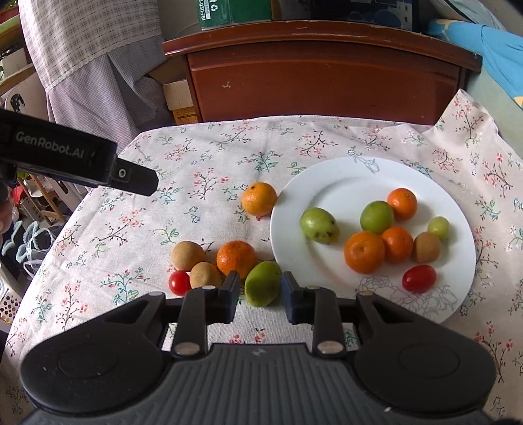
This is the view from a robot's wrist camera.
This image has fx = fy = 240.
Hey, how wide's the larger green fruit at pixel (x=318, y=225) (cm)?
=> 3.5
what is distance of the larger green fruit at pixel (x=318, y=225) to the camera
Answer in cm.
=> 19.2
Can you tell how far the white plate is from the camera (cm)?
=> 24.7
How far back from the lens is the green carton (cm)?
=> 24.8
